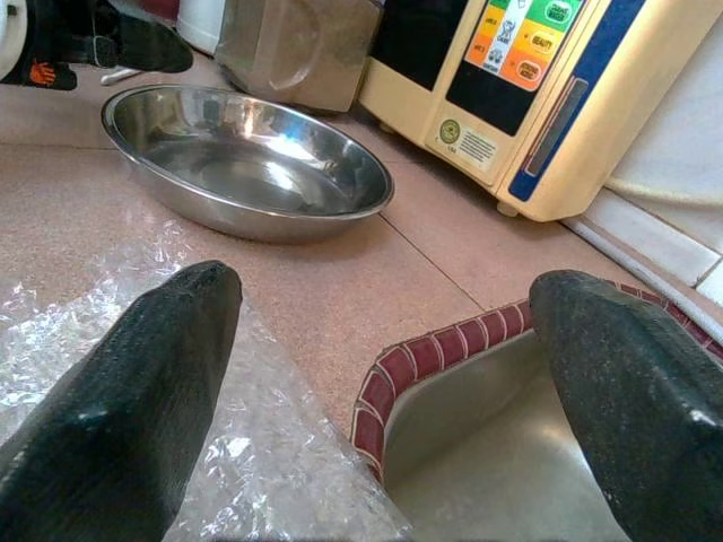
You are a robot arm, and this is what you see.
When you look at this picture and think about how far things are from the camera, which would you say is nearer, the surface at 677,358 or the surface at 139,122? The surface at 677,358
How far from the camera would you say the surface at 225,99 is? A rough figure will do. 32 cm
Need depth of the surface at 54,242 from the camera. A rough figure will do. 19 cm
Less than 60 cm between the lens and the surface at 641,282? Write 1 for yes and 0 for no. 1
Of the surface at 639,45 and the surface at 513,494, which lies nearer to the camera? The surface at 639,45
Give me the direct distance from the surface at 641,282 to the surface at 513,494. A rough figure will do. 20 cm
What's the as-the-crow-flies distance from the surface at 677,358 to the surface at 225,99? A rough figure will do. 32 cm
